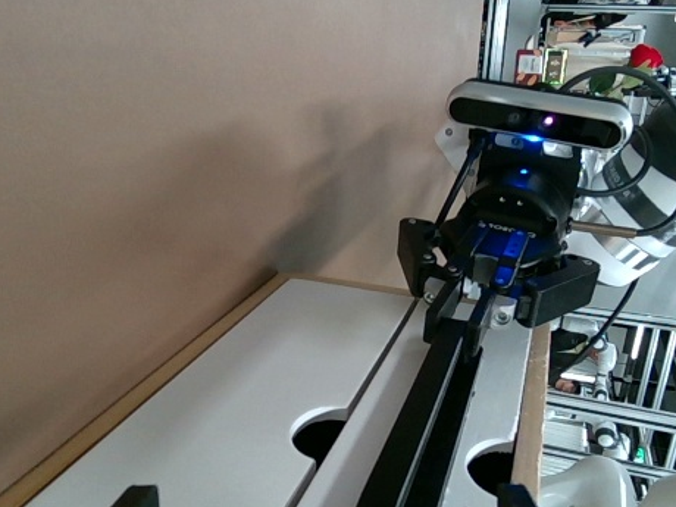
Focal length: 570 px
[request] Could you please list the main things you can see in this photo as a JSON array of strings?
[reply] ["robot arm", "black gripper", "camera with a silver casing", "white panels with round cut-outs", "long black bar", "black cables", "metal frames", "red flower", "beige wall"]
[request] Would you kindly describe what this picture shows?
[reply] A robot arm with a camera and a black gripper reaches towards white panels with round cut-outs beside a plain beige surface, with metal frames and other equipment in the background.
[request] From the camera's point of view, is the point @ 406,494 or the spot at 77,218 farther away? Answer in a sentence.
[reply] Between the spot at 77,218 and the point @ 406,494, the more distant from the lens is the spot at 77,218.
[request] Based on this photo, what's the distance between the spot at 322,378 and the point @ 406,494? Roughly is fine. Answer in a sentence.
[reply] The distance from the spot at 322,378 to the point @ 406,494 is 12 centimetres.
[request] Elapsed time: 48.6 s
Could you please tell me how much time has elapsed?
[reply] The elapsed time is 48.6 seconds.
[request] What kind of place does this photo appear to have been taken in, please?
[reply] A robotics lab or workshop
